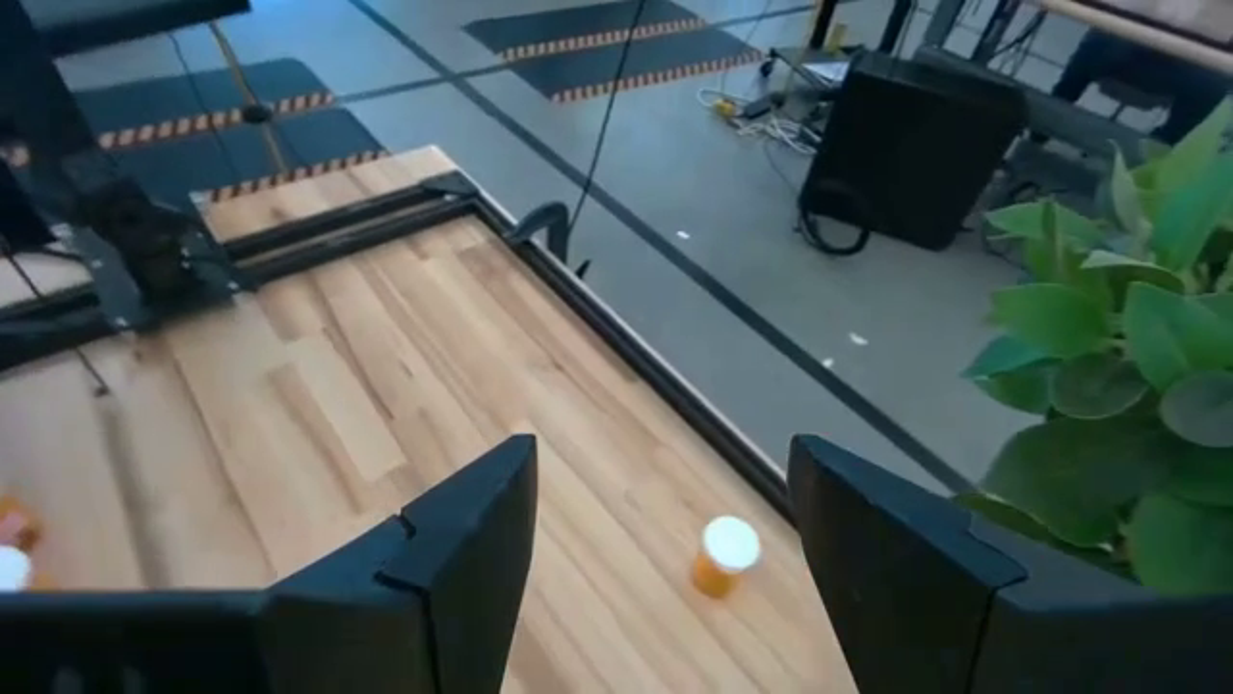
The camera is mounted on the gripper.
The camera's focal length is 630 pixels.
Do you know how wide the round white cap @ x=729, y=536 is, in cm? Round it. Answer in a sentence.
The width across the round white cap @ x=729, y=536 works out to 4 cm.
